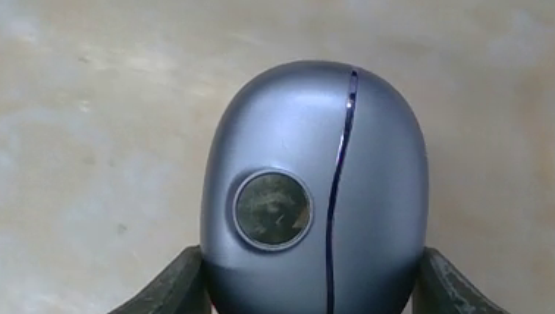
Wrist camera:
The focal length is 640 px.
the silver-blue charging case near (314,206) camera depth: 4.8 in
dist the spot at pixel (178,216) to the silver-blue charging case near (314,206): 3.2 in
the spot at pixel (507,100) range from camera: 7.4 in
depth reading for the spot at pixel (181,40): 7.7 in
